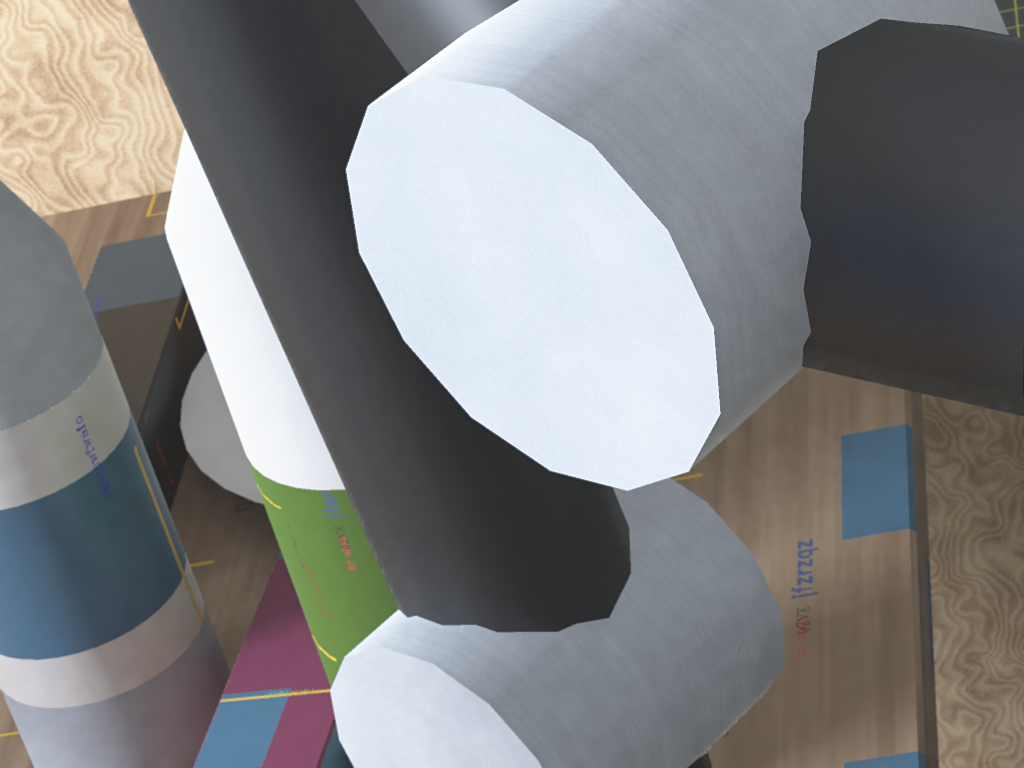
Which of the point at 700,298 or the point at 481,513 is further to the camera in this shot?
the point at 481,513

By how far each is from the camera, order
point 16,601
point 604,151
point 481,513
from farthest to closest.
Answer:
point 16,601 > point 481,513 > point 604,151

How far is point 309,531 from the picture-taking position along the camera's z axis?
1.027 meters

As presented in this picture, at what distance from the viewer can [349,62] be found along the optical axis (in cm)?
80.0

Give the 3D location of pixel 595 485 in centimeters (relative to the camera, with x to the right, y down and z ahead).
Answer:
(2.1, 2.6, 86.7)

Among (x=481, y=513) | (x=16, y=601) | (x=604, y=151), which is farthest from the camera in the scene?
(x=16, y=601)

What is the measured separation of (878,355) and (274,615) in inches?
24.43

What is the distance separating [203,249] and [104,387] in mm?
158

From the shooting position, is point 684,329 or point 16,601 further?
point 16,601

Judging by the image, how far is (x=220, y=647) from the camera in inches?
47.42

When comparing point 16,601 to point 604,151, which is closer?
point 604,151

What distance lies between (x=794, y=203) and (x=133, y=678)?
0.630 m

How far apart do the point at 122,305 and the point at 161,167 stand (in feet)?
1.168

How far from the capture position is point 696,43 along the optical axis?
0.568 m

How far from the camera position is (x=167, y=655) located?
1.165 meters

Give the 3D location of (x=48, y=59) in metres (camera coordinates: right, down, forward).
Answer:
(-0.231, -0.161, 1.712)

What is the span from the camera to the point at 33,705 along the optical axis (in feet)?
3.831

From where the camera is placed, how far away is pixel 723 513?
4.029 ft

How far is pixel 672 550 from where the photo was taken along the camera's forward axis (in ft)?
2.908

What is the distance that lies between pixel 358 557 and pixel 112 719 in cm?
17.7

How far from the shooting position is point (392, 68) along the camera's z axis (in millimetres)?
808

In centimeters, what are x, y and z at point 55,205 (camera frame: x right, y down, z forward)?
(-23.3, -9.1, 175.7)

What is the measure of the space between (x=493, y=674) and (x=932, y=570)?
101.2cm
